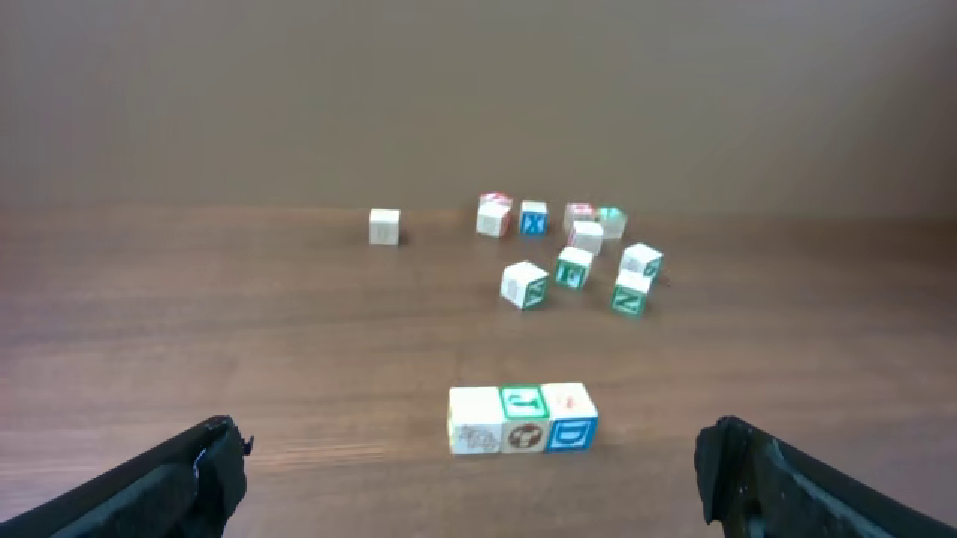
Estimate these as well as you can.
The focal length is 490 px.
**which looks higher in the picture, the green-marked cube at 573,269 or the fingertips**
the green-marked cube at 573,269

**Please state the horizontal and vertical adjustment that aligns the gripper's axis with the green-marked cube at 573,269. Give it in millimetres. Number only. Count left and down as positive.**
(-93, 141)

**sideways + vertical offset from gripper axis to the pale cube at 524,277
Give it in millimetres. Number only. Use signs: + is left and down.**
(-40, 131)

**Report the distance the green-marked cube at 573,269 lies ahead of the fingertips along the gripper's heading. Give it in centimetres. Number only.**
36.7

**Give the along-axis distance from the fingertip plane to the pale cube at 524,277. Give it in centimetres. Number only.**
33.0

